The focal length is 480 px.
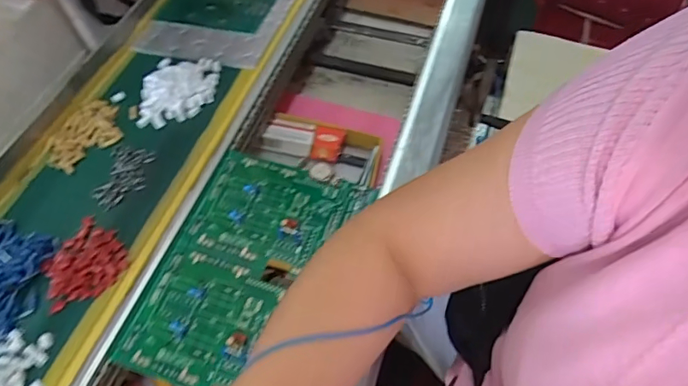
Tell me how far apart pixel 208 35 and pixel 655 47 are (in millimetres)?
522

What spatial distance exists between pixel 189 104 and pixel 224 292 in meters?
0.228

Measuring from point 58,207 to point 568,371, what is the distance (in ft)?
1.566

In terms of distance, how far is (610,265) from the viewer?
233 millimetres

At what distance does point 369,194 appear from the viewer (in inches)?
19.45

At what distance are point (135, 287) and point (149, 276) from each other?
16mm

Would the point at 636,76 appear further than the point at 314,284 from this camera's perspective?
No

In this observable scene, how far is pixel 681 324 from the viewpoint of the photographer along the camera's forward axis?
20.6cm

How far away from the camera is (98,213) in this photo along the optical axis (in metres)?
0.477

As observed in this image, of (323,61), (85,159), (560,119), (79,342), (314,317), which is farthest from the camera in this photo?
(323,61)

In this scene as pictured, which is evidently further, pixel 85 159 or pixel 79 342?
pixel 85 159

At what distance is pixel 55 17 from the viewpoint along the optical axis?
622 mm

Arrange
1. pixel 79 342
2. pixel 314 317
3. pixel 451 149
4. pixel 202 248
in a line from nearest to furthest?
1. pixel 314 317
2. pixel 79 342
3. pixel 202 248
4. pixel 451 149

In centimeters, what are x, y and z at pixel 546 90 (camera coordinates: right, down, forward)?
(34.9, -17.6, 82.7)

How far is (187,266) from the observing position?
45.7 cm

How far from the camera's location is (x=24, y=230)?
467mm

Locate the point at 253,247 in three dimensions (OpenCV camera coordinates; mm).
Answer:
(-89, 53, 467)

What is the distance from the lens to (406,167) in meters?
0.502

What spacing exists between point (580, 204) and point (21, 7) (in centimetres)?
60.8

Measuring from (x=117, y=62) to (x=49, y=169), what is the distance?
174mm

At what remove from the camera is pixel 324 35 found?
72.2cm

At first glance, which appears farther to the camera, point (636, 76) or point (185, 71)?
point (185, 71)

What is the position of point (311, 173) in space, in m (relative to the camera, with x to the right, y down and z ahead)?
(-0.042, -0.025, 0.608)
